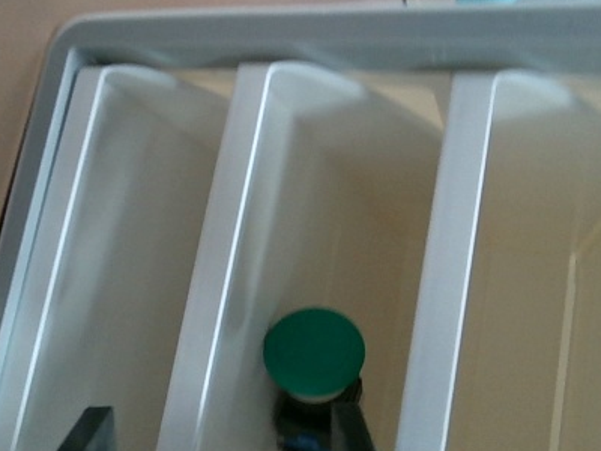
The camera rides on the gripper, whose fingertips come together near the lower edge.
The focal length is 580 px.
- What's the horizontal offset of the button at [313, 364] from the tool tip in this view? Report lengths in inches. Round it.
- right: 1 inch
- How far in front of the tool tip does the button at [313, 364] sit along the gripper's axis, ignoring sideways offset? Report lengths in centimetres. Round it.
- around 5 centimetres
